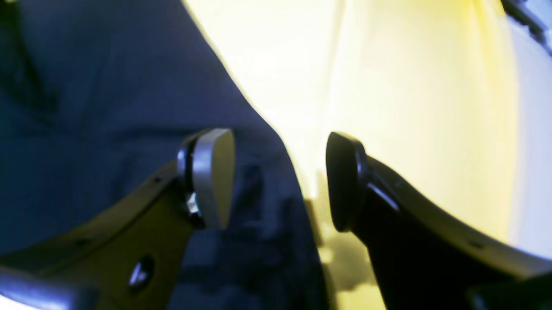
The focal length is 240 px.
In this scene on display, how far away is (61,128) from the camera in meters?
0.19

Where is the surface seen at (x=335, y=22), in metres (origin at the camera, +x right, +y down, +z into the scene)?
(0.065, -0.146, 0.259)

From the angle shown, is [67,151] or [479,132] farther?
[479,132]

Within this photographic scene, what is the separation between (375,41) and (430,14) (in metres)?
0.09

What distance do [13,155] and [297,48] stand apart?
0.26 metres

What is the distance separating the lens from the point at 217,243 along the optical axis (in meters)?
0.20

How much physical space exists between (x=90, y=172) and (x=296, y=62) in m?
0.21

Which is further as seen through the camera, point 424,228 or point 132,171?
point 132,171

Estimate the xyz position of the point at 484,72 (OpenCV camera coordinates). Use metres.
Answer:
(0.251, -0.100, 0.283)

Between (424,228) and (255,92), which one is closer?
(424,228)

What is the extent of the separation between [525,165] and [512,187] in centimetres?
3.5

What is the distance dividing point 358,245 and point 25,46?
337 millimetres

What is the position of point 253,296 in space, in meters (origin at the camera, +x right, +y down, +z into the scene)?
(-0.019, 0.115, 0.192)

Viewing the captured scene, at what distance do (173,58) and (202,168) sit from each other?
17.9cm

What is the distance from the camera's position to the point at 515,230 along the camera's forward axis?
9.59 inches

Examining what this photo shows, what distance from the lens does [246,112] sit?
221mm

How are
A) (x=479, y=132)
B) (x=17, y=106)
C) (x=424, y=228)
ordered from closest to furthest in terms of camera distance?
(x=424, y=228)
(x=17, y=106)
(x=479, y=132)

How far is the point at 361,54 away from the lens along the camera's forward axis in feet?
0.84

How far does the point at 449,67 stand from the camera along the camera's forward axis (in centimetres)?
27.6

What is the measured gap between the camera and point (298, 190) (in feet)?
0.70

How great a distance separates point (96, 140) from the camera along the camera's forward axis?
0.637 ft

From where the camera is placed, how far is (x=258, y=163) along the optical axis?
0.21 meters

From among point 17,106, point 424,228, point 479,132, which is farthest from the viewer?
point 479,132
